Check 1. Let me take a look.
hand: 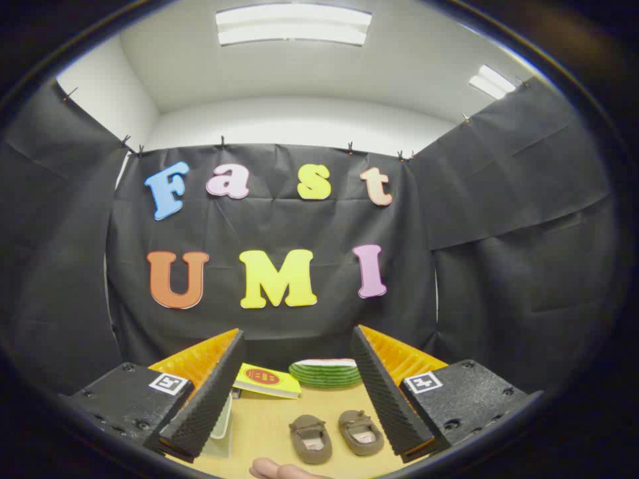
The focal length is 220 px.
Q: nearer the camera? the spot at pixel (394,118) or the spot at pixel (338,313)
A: Should be the spot at pixel (338,313).
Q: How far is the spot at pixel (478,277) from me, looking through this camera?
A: Close to 85.8 cm.
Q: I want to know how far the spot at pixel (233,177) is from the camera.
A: I'd estimate 116.9 cm.
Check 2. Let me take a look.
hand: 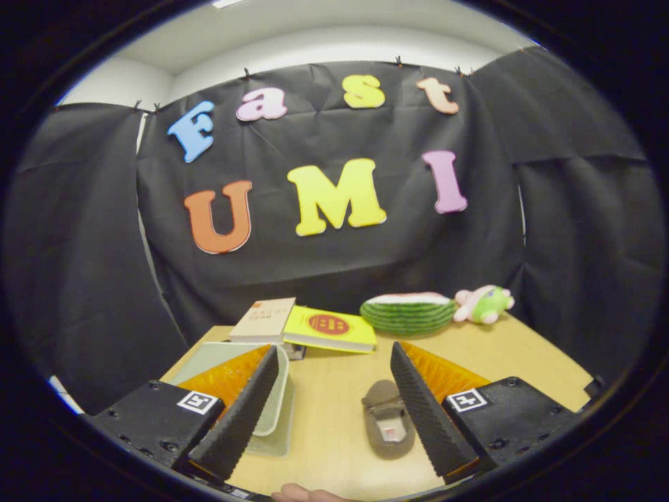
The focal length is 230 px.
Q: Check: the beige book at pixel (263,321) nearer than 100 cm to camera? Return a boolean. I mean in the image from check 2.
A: true
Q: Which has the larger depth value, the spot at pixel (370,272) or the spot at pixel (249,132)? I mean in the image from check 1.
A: The more distant is the spot at pixel (249,132).
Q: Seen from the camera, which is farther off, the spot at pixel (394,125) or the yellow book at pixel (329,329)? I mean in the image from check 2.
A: Farther: the spot at pixel (394,125)
